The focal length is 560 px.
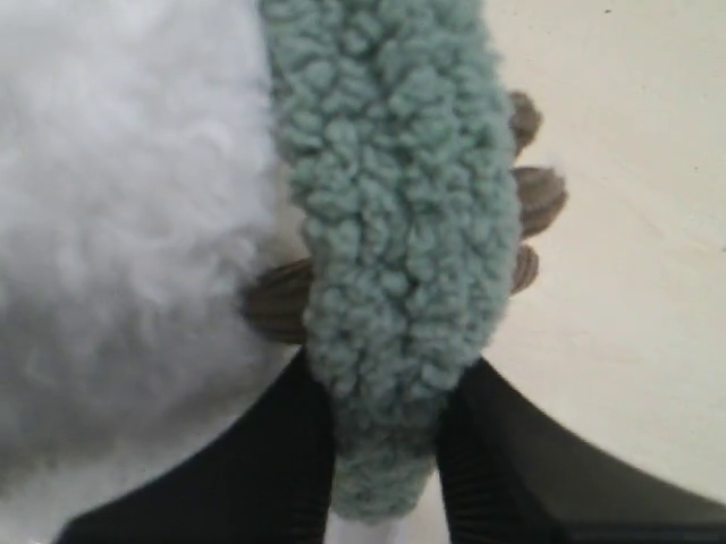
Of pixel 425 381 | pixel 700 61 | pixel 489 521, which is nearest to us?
pixel 489 521

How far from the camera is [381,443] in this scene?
10.5 cm

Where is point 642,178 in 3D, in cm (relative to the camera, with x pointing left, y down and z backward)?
(-14.2, -3.6, -28.4)

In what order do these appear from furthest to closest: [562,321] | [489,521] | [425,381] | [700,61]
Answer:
[700,61]
[562,321]
[425,381]
[489,521]

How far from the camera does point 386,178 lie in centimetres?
9.0

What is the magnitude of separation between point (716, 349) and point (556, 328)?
83mm

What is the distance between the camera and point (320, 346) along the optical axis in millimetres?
95

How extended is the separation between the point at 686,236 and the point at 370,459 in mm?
239

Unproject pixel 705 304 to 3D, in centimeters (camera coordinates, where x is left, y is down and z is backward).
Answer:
(-16.6, 2.7, -27.2)

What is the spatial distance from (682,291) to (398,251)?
0.234 meters

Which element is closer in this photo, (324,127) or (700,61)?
(324,127)

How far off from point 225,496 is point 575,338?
221 mm

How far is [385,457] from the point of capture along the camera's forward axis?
10.9 cm

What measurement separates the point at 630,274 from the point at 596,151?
6.4 centimetres

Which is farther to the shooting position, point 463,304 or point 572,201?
point 572,201

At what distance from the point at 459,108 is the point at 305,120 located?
0.081 feet

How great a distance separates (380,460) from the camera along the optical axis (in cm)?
10.9

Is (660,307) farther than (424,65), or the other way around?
(660,307)

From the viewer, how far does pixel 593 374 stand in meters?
0.249

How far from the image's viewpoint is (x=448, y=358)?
95 mm

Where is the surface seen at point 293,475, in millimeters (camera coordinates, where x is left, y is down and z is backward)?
(8, 28, -70)

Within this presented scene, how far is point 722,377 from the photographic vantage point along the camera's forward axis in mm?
263

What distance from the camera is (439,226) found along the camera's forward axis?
9.0cm
